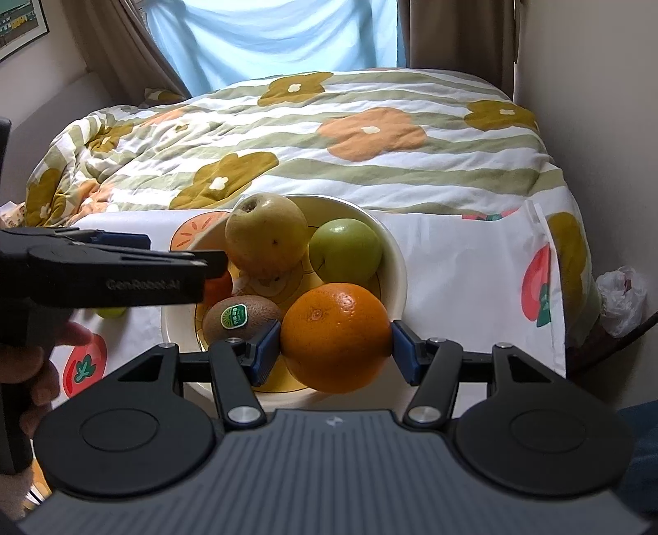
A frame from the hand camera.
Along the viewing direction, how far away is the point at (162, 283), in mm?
~124 mm
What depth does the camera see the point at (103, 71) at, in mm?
~1163 mm
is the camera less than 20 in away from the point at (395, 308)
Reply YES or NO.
YES
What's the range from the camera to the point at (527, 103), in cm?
~93.1 cm
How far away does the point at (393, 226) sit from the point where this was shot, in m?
~0.298 m
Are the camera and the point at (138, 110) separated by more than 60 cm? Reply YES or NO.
YES
